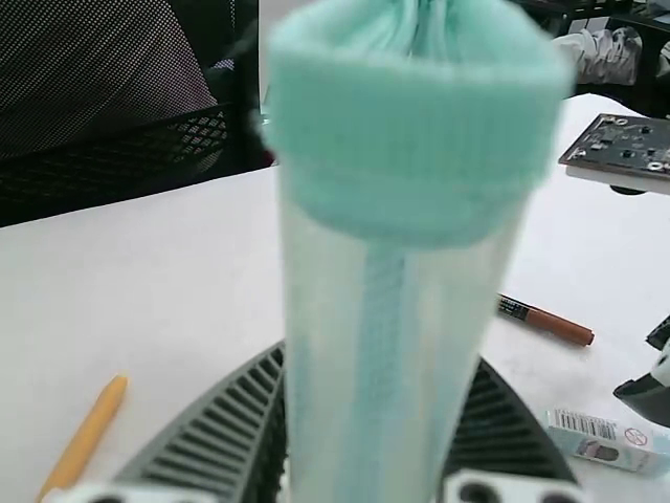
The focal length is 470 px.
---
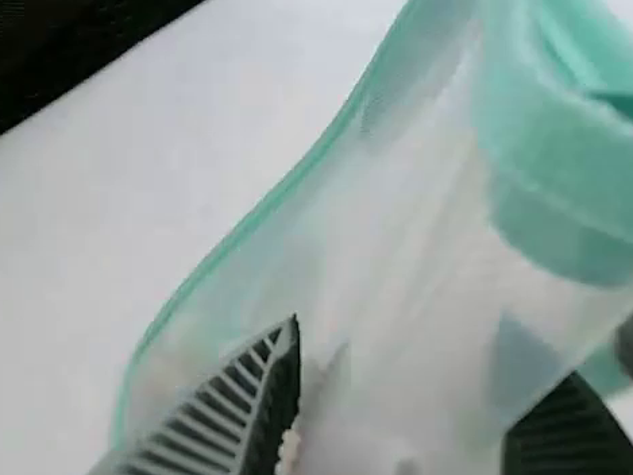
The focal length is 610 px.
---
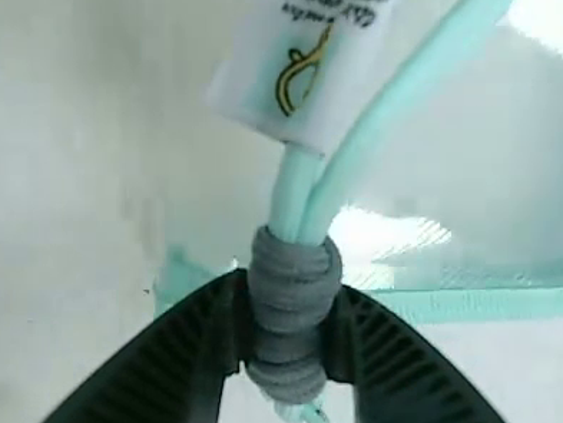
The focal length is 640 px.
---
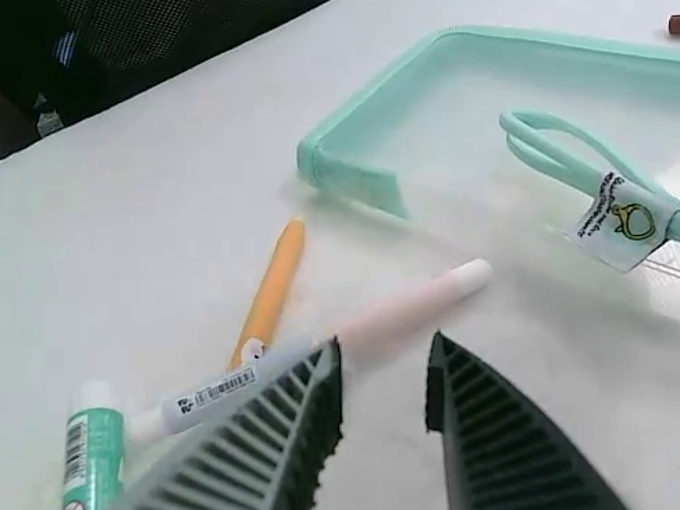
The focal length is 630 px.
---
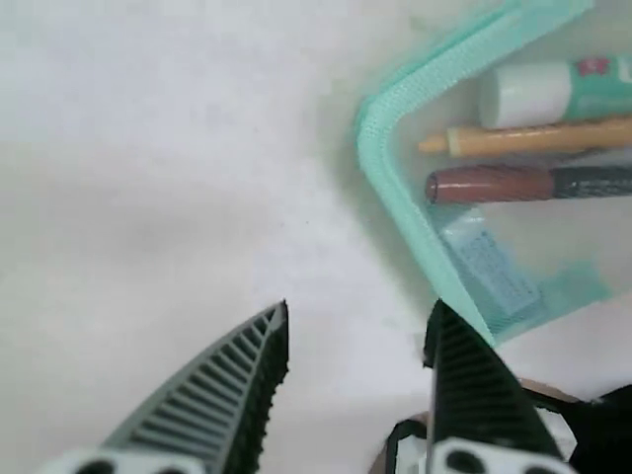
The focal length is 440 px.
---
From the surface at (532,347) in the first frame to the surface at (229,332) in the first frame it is 0.198 m.
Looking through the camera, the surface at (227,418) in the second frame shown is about 0.084 m away.
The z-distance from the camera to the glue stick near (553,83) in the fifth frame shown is 0.154 m.
